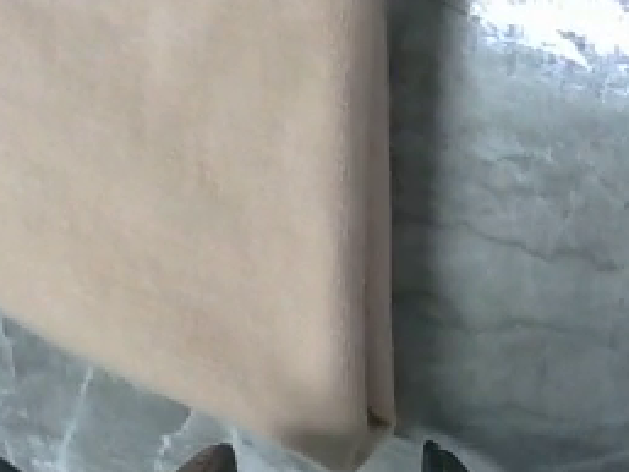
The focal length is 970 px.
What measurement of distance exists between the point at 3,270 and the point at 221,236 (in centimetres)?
6.2

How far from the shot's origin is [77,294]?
7.14 inches

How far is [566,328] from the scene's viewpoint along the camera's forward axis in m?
0.135

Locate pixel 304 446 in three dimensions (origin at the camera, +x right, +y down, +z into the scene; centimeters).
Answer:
(-0.2, 3.5, 15.9)

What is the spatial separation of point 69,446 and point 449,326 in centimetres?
12.4

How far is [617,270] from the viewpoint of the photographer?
0.418ft

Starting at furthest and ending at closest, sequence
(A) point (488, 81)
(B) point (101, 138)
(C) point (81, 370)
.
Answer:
1. (C) point (81, 370)
2. (B) point (101, 138)
3. (A) point (488, 81)

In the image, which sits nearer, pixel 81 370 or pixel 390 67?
pixel 390 67

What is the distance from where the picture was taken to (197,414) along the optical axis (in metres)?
0.198

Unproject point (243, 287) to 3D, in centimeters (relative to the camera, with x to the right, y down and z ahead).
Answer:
(-1.1, 0.8, 15.5)

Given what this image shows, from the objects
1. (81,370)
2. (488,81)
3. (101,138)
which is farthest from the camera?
(81,370)

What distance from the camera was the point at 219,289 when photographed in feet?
0.519

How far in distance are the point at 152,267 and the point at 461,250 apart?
0.180 ft

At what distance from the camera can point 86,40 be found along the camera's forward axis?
0.520ft

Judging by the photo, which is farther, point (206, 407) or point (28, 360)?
point (28, 360)

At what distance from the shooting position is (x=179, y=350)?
0.169m

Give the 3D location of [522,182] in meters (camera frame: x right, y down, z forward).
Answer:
(0.028, -0.007, 0.132)

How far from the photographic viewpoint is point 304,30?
13.0cm

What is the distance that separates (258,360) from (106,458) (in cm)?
8.5

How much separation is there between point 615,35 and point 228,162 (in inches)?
2.32

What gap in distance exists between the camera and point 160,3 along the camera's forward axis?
146 millimetres

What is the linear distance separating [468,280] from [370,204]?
19 millimetres

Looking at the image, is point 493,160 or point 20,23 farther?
point 20,23
